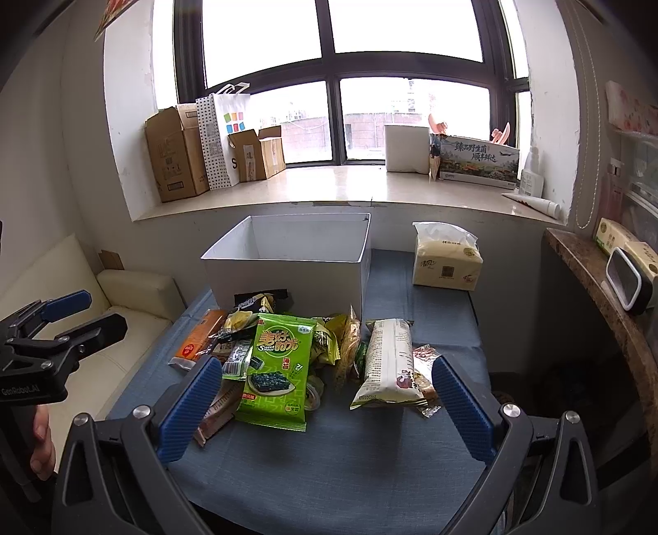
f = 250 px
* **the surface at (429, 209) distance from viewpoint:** 52.8 cm
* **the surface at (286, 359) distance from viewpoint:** 29.3 cm
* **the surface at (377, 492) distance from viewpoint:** 20.0 cm
